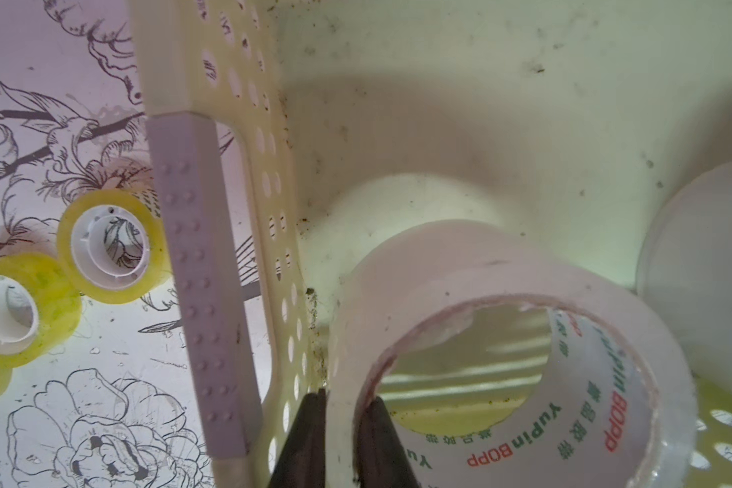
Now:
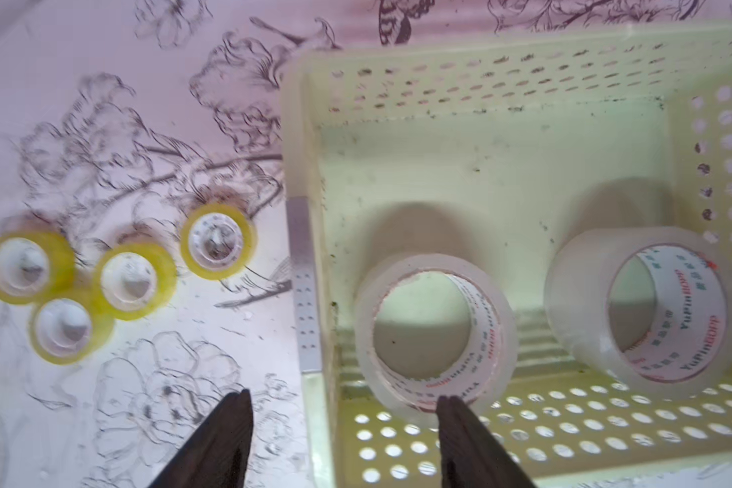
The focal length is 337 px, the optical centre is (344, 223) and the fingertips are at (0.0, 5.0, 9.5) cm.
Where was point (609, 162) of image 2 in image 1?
out of view
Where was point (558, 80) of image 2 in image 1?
out of view
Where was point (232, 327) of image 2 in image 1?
[168, 358]
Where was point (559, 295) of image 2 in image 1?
[669, 272]
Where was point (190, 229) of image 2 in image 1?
[71, 232]
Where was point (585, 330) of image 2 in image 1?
[726, 334]
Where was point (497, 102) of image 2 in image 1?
out of view
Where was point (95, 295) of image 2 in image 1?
out of view
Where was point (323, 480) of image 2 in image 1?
out of view
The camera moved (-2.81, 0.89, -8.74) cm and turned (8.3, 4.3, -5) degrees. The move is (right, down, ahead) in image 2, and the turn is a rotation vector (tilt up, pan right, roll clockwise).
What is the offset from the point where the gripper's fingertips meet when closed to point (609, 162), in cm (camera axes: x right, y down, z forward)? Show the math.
Match in image 1: out of view, so can't triangulate
Estimated depth: about 25.1 cm
Right of the camera: about 19.9 cm
Down from the camera: about -4.3 cm
Offset = (right, down, depth) - fingertips = (19.9, -4.3, 25.1) - (0.0, 5.0, 9.5) = (19.9, -9.3, 15.6) cm
Between the fingers? no
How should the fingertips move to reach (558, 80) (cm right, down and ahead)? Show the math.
Match in image 1: out of view, so can't triangulate
Estimated depth: about 21.3 cm
Right of the camera: about 13.6 cm
Down from the camera: about -8.5 cm
Offset = (right, down, depth) - fingertips = (13.6, -8.5, 21.3) - (0.0, 5.0, 9.5) = (13.6, -13.5, 11.8) cm
Between the fingers? no
